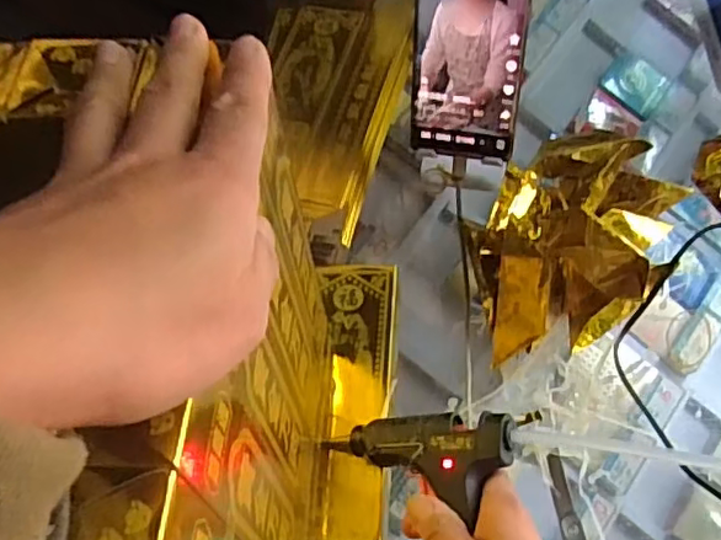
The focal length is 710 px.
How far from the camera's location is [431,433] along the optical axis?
390 millimetres

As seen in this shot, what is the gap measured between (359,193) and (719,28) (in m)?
0.334

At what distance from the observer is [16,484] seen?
0.138m

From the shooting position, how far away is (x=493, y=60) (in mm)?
496

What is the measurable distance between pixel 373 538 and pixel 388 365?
112mm

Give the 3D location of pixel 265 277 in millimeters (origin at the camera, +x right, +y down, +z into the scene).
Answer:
(-26, 4, 215)

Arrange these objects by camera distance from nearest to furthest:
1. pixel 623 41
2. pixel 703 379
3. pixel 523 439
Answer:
1. pixel 523 439
2. pixel 703 379
3. pixel 623 41

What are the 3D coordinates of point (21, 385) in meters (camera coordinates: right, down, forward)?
(-0.067, 0.025, 0.148)

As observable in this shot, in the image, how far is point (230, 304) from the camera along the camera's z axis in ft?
0.626

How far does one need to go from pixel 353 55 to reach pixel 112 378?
474mm

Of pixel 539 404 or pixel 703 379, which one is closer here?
pixel 539 404

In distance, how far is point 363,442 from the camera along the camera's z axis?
1.358 ft

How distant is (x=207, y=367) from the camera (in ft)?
0.606

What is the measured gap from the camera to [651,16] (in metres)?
0.750

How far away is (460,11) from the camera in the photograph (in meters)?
0.488

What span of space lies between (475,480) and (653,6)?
59.0cm

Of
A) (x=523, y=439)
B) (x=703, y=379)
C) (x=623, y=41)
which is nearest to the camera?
(x=523, y=439)

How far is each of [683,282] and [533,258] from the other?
0.265 metres

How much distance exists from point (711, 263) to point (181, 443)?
23.47 inches

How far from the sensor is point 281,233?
318mm

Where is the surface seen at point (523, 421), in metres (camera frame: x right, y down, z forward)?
(0.110, 0.103, 0.455)

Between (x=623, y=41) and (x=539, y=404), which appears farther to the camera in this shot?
(x=623, y=41)
